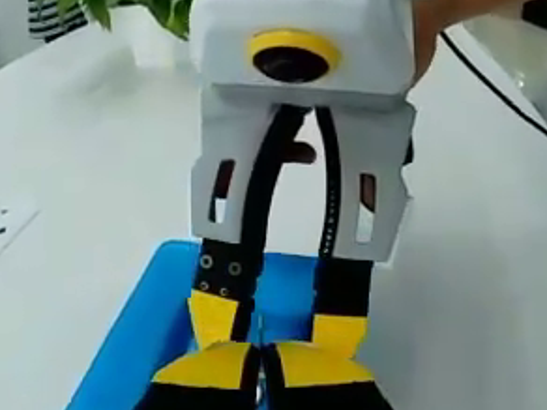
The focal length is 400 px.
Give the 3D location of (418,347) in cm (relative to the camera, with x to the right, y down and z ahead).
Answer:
(9.2, 9.2, 22.8)

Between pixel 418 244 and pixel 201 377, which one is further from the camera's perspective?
pixel 418 244

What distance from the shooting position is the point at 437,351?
0.734 ft

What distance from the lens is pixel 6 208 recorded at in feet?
1.168

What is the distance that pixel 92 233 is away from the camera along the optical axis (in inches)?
12.85

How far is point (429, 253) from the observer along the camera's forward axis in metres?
0.290

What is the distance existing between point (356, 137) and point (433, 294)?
0.163m

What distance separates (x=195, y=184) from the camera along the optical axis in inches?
6.40

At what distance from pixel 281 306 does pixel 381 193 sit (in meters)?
0.116

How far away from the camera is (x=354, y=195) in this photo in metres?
0.150

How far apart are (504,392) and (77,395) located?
0.235 m

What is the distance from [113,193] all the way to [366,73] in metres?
0.320

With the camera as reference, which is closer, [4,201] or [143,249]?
[143,249]

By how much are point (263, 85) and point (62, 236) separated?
10.93 inches

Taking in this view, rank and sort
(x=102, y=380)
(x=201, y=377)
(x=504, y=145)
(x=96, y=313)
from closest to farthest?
(x=201, y=377) < (x=102, y=380) < (x=96, y=313) < (x=504, y=145)

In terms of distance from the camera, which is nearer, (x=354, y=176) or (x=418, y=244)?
(x=354, y=176)

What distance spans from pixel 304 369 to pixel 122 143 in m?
0.421

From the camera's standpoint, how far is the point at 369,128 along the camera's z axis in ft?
0.487

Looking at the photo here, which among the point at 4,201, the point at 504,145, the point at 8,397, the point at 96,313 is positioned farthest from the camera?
the point at 504,145

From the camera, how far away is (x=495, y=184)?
0.351 metres

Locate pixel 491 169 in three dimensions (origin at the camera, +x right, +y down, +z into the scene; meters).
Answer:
(0.231, -0.032, 0.372)

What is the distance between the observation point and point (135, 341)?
20.3 cm

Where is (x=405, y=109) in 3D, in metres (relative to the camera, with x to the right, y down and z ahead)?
(0.052, -0.037, 0.146)
